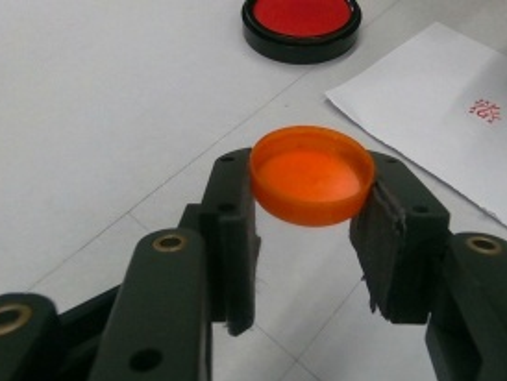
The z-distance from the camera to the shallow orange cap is 8 cm.
